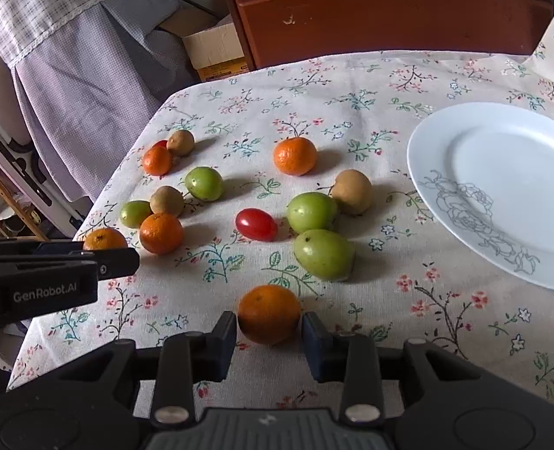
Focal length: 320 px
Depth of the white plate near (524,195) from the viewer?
around 7.3 inches
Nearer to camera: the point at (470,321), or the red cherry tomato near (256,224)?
the point at (470,321)
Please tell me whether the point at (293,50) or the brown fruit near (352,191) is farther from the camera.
the point at (293,50)
